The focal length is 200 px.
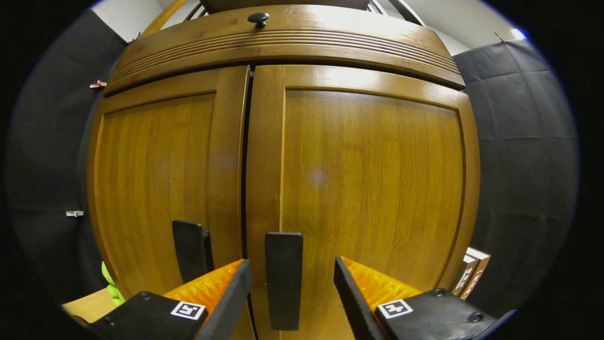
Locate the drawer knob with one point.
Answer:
[258,17]

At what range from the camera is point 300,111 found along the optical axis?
174 millimetres

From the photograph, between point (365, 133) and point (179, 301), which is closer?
point (179, 301)

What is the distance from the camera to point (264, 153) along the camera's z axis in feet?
0.56

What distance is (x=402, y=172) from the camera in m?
0.17

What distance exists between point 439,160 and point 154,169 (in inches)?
12.40

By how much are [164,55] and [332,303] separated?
0.42 metres

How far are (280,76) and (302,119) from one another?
57 millimetres

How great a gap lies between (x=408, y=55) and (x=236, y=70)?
0.693 ft

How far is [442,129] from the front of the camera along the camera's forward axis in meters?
0.18

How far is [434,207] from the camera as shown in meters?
0.17

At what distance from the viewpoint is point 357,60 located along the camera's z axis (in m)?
0.18

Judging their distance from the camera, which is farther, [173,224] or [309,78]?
[309,78]

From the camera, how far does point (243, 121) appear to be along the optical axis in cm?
17.7

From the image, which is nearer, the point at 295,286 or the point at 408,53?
the point at 295,286

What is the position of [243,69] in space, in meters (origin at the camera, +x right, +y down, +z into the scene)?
(-0.061, -0.123, 0.177)

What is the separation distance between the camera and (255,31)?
0.600 ft

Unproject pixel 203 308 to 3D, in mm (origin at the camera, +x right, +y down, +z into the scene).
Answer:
(-45, 75, 61)
